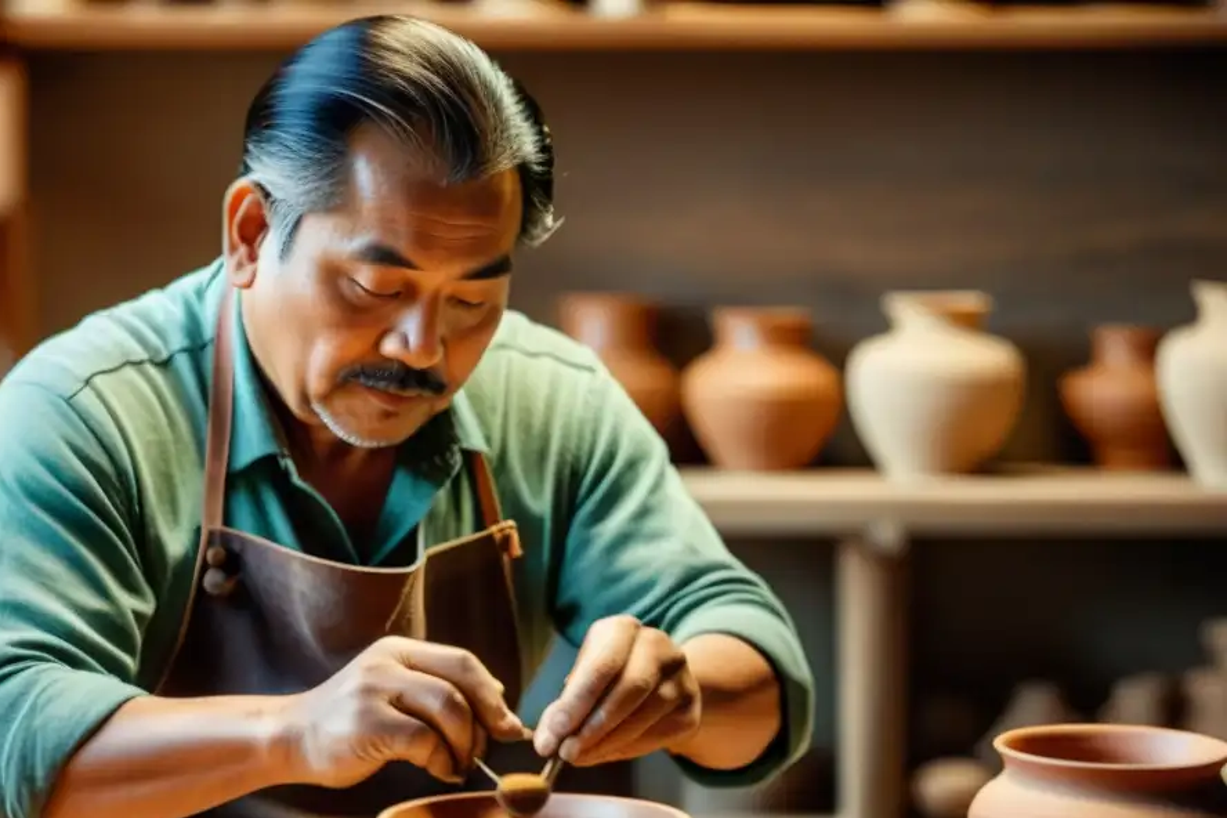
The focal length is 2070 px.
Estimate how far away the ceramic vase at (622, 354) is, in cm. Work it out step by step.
Edge pixels: (564, 295), (680, 419)
Actual span ≈ 35.2 cm
Span in the image = sqrt((680 - 564)^2 + (419 - 295)^2) = 170 px
Distance = focal length * actual span / span in the image = 2070 * 35.2 / 170 = 428.6 cm
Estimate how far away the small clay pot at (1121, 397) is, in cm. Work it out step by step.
Edge pixels: (1115, 324), (1115, 470)
Actual span ≈ 30.6 cm
Span in the image = 470 - 324 = 146 px
Distance = focal length * actual span / span in the image = 2070 * 30.6 / 146 = 433.8 cm
